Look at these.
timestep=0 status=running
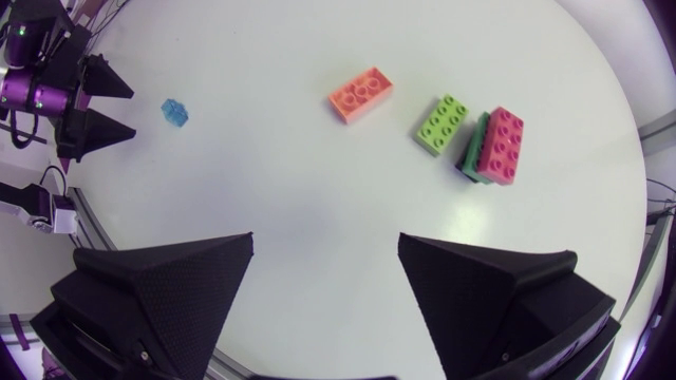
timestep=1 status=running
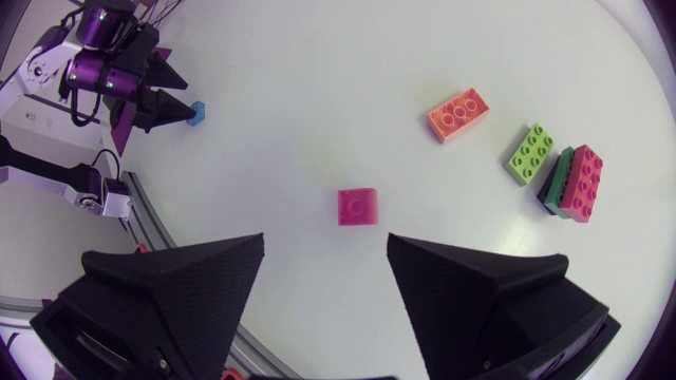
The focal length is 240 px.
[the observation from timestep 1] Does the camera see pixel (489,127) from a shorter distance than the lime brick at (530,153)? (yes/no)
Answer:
No.
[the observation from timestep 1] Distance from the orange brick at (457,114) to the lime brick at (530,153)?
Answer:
Around 8.9 centimeters, point to point.
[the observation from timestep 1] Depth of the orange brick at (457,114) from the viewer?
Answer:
Roughly 21.5 centimeters from the viewpoint.
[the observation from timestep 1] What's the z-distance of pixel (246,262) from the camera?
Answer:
Approximately 9.7 centimeters.
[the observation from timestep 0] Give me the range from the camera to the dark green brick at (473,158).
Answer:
It's roughly 19.0 centimeters from the lens.
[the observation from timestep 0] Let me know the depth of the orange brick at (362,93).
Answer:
Depth: 24.1 centimeters.
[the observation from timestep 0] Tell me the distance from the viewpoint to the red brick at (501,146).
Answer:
Somewhere near 16.3 centimeters.
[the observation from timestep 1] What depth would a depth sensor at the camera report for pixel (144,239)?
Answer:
32.8 centimeters from the camera.
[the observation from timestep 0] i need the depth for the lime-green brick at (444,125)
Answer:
Roughly 21.9 centimeters.
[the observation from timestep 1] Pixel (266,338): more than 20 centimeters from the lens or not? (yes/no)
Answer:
Yes.
